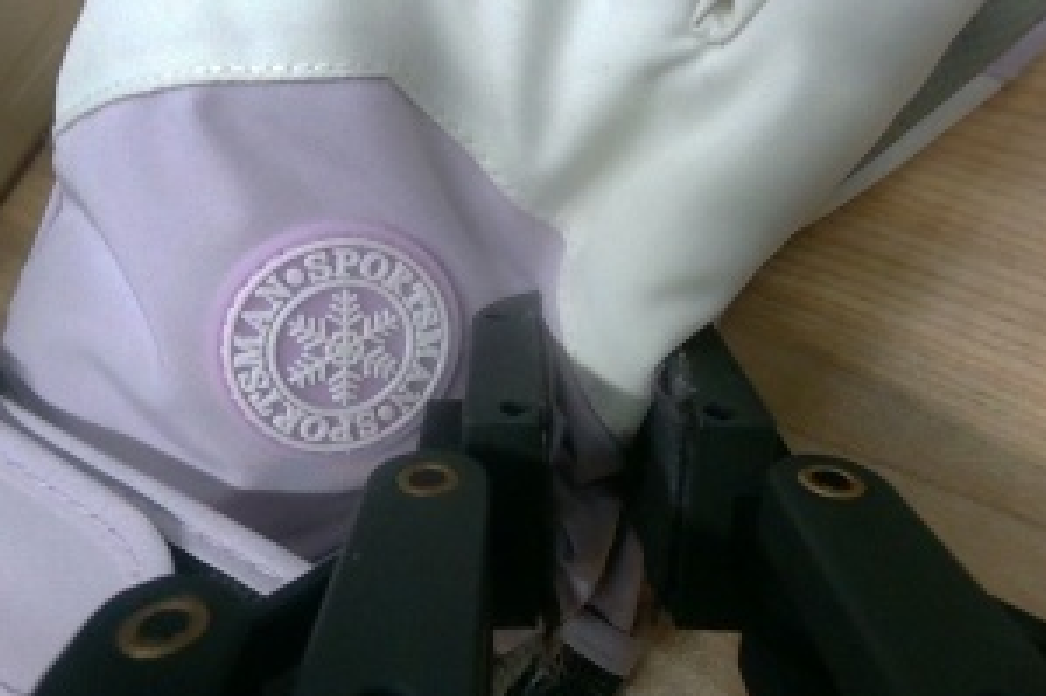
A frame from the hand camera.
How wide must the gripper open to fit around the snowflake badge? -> 27 millimetres
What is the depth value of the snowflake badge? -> 90 millimetres
